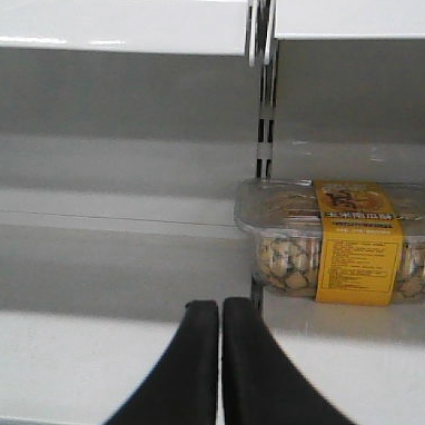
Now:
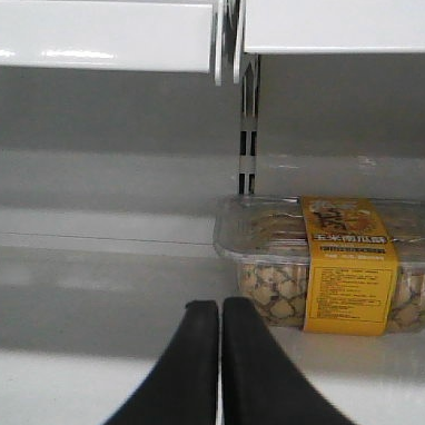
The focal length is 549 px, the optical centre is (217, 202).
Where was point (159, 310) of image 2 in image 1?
[183, 282]
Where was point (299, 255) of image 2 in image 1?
[313, 230]
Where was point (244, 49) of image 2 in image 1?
[274, 36]
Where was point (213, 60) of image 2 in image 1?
[247, 45]
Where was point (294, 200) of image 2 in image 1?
[308, 183]
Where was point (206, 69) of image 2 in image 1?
[241, 53]
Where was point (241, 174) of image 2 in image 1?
[259, 159]
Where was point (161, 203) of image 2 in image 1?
[184, 186]
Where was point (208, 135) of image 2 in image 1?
[229, 123]
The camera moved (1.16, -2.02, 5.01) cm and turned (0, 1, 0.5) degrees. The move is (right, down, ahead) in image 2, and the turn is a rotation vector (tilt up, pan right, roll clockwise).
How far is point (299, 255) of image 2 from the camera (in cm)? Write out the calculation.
Match in image 1: (313, 230)
Lens distortion: small
Without the rotation = (313, 230) rotated by (0, -1, -0.5) degrees = (303, 229)
Disparity in y = 229 − 255 = -26 px
Pixels from centre = 229 − 202 = 27 px
Depth = (focal length × move down − pixels from centre × move ahead) ÷ disparity = (549 × (-2.02) − 27 × 5.01) ÷ (-26) = (-1108.98 − 135.27) ÷ (-26) = -1244.25 ÷ (-26) = 47.9 cm
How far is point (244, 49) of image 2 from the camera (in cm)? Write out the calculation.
Match in image 1: (274, 36)
Lens distortion: small
Without the rotation = (274, 36) rotated by (0, -1, -0.5) degrees = (263, 36)
Disparity in x = 263 − 244 = 19 px
Pixels from centre = 263 − 217 = 46 px
Depth = (focal length × move right − pixels from centre × move ahead) ÷ disparity = (549 × 1.16 − 46 × 5.01) ÷ 19 = (636.84 − 230.46) ÷ 19 = 406.38 ÷ 19 = 21.4 cm
